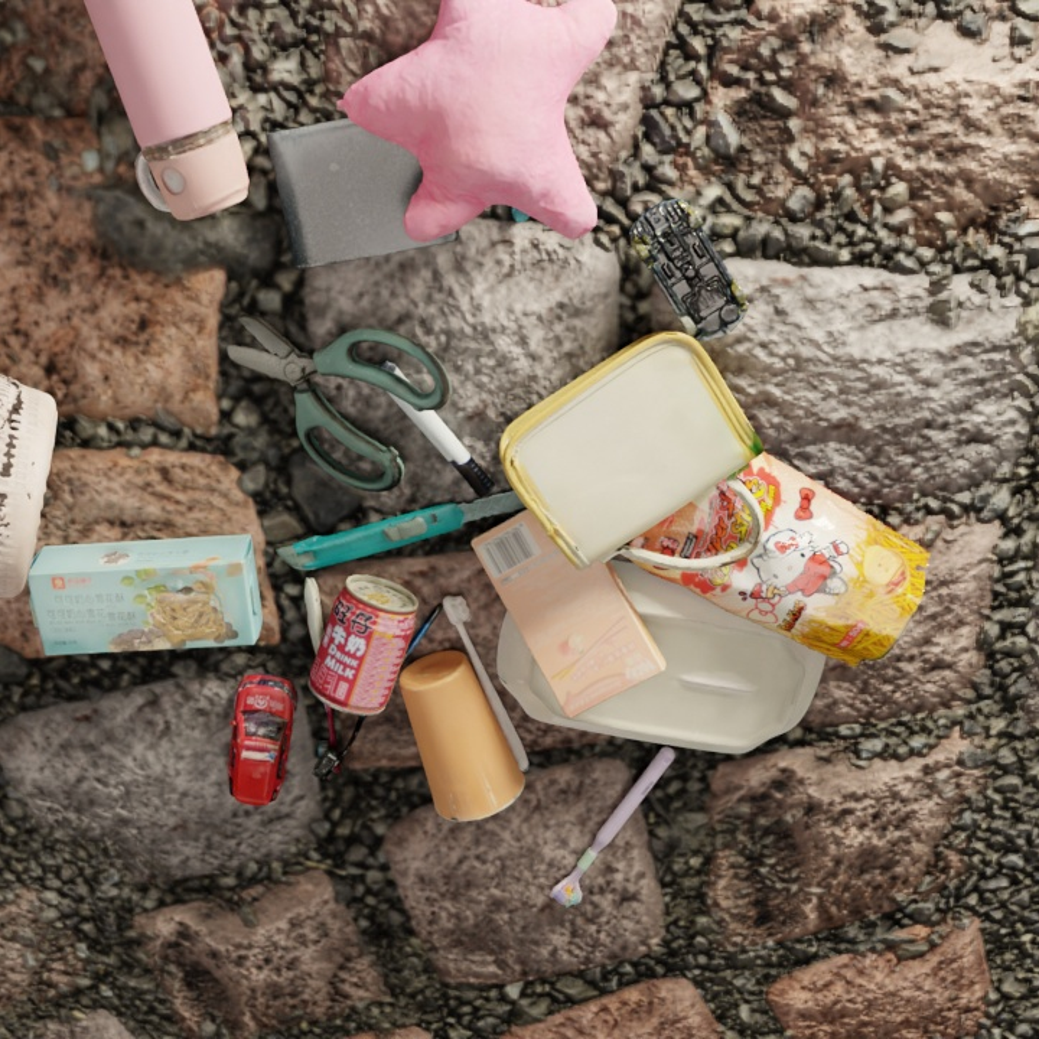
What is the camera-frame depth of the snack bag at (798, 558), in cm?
100.7
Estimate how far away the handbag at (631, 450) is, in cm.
96.3
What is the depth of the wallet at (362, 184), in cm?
91.6
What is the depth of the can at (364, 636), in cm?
104.0
